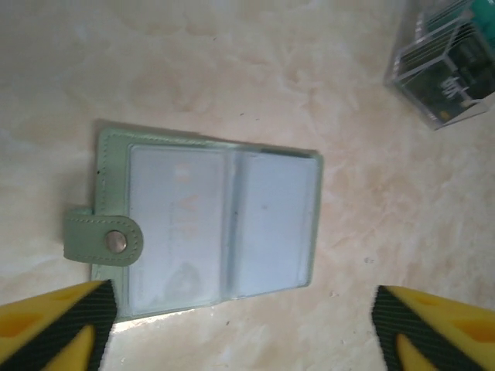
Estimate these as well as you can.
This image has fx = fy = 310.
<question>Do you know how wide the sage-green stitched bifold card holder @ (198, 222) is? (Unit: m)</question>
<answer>0.104</answer>
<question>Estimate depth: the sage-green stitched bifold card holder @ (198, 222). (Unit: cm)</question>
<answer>18.2</answer>
